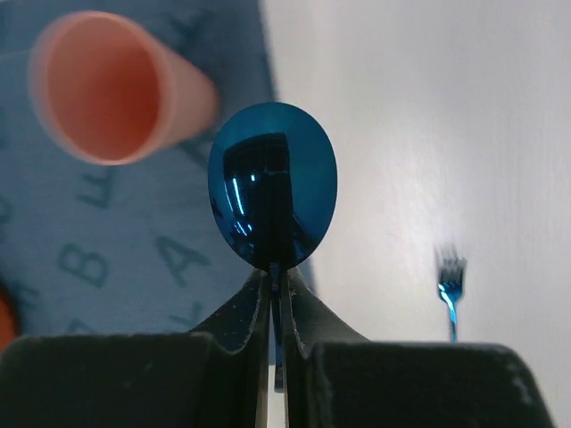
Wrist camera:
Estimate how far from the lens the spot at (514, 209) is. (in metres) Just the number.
0.316
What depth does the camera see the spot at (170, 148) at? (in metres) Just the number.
0.342
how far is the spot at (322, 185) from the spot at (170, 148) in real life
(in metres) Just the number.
0.263
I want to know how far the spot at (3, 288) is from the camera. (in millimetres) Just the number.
414
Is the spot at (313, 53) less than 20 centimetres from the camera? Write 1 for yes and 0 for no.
0
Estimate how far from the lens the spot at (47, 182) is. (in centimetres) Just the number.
36.8
